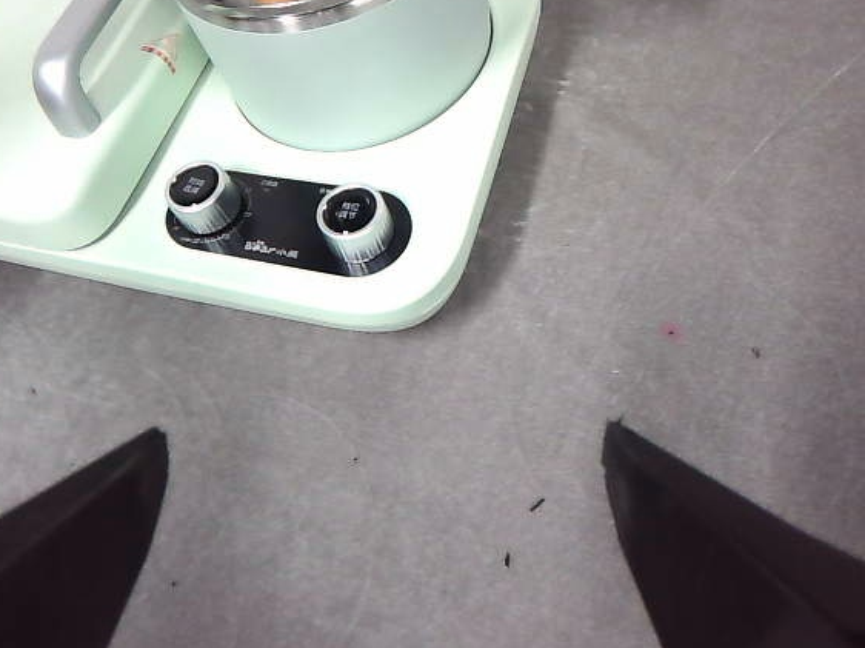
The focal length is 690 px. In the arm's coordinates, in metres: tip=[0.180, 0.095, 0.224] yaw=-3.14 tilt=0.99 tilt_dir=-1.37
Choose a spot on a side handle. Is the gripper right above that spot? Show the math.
Side handle: at (62, 99)
Where the gripper would land: (523, 625)
Offset right in the image: about -0.191 m
Offset up in the image: about 0.225 m
Image right, in the arm's axes = (cos(yaw), sin(yaw)) = (cos(-3.14), sin(-3.14)) = (-1.000, -0.002)
Image up, in the arm's axes = (-sin(yaw), cos(yaw)) = (0.002, -1.000)
Move = offset right * image right + offset up * image up = -0.191 * (-1.000, -0.002) + 0.225 * (0.002, -1.000) = (0.191, -0.225) m
Target = tip + move = (0.180, 0.095) + (0.191, -0.225) = (0.371, -0.130) m
Length of the move = sqrt(0.191^2 + (-0.225)^2) = 0.295 m
Lined up (within 0.02 m)? 0.295 >= 0.02, so no
